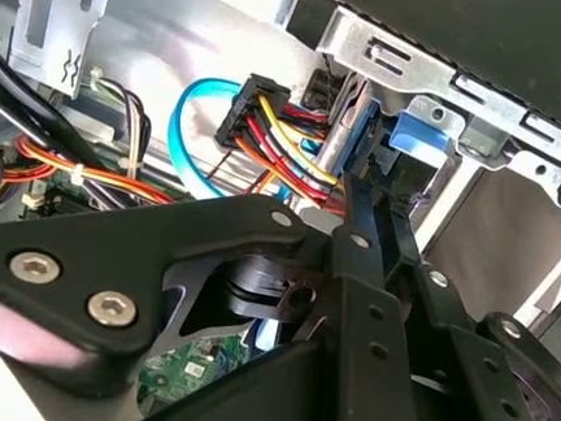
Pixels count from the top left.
What's the camera's distance to the point at 348,8?
12.7 cm

When you look at this photo, can you tell me which of the two, the blue block at pixel 417,135 or the point at 82,216, is positioned farther away from the camera that took it?
The blue block at pixel 417,135

Is the point at 124,365 less than 20 cm from the camera?
Yes

i need the depth for the point at 447,402
8.6 cm

Determine whether the point at 264,27 or the point at 495,252 is closer to the camera.
The point at 495,252

